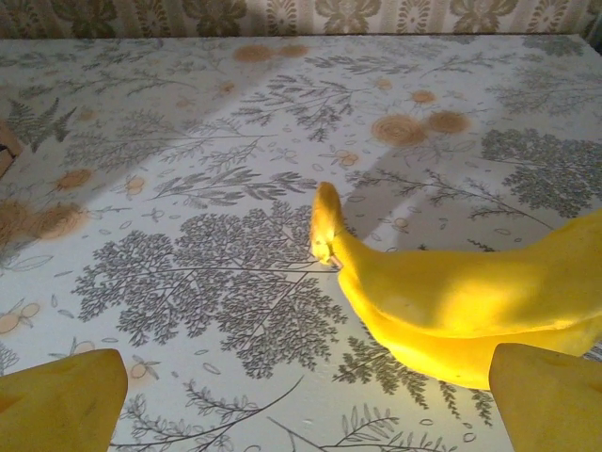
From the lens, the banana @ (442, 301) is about 13 cm away.
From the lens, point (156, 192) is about 24 cm away.
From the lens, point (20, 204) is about 24 cm away.
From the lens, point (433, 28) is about 40 cm away.
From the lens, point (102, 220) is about 23 cm away.
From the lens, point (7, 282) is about 20 cm away.
